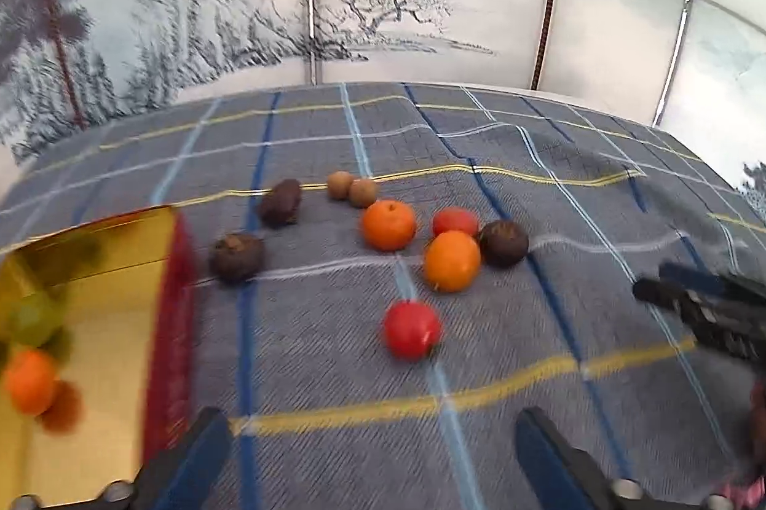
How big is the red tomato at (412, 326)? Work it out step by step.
Physical size ≈ 3.2 cm
Opposite edges: (412, 301), (412, 360)
Size in pixels = 360 - 301 = 59 px
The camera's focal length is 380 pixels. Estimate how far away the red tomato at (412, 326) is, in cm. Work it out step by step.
Depth = focal length * physical size / size in pixels = 380 * 3.2 / 59 = 20.6 cm
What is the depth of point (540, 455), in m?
0.087
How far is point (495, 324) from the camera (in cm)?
22.8
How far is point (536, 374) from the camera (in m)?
0.201
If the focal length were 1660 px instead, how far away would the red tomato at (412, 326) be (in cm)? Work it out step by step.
Depth = focal length * physical size / size in pixels = 1660 * 3.2 / 59 = 90.0 cm
